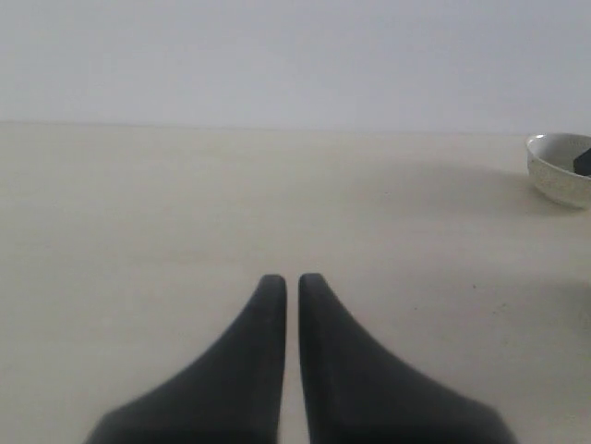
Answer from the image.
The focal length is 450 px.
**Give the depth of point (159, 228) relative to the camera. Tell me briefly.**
Roughly 46.8 centimeters.

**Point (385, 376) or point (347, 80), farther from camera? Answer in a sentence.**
Point (347, 80) is further.

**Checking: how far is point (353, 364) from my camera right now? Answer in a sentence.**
The camera is 7.2 centimeters from point (353, 364).

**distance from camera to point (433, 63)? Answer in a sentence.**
It's roughly 64.1 centimeters from the lens.

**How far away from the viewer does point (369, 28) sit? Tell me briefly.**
Approximately 61.2 centimeters.

